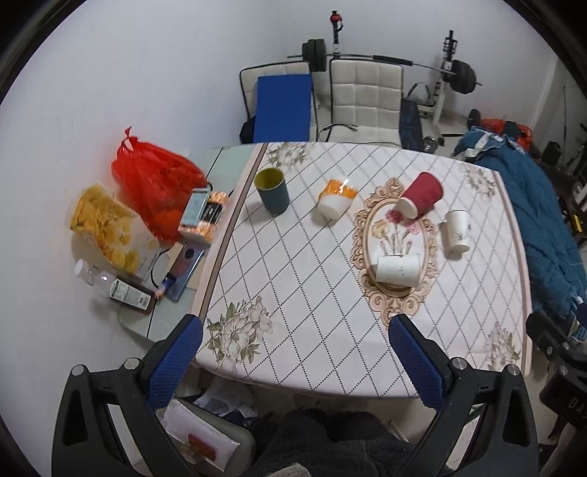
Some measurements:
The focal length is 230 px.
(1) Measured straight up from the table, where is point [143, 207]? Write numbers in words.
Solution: one hundred seventeen millimetres
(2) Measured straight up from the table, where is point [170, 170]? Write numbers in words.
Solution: one hundred forty-three millimetres
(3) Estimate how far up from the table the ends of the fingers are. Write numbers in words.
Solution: three hundred twenty-four millimetres
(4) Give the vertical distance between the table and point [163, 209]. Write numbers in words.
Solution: eighty-seven millimetres
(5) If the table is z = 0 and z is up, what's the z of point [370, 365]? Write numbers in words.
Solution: zero millimetres
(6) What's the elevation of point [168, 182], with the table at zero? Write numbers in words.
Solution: one hundred twenty-seven millimetres
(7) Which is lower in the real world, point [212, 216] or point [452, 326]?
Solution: point [452, 326]
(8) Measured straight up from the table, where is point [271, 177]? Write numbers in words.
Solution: eighty-two millimetres
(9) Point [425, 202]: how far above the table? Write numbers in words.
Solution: fifty-four millimetres
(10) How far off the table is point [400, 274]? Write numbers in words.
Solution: fifty-five millimetres
